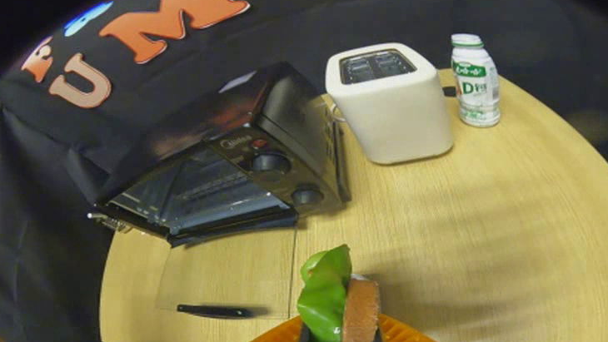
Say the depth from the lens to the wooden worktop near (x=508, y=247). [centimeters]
20.9
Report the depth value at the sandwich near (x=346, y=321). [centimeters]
10.1
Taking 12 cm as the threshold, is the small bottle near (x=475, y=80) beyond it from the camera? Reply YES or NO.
YES.
